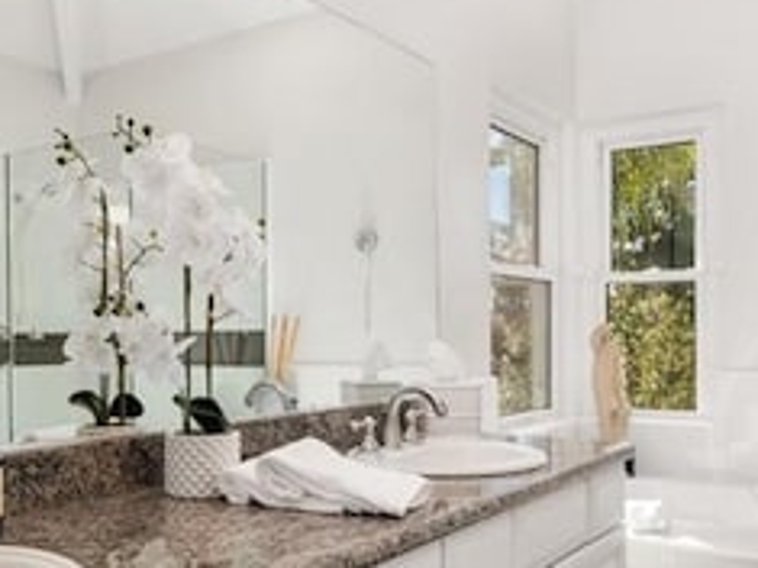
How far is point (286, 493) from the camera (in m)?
1.613
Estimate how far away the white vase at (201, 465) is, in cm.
170.8
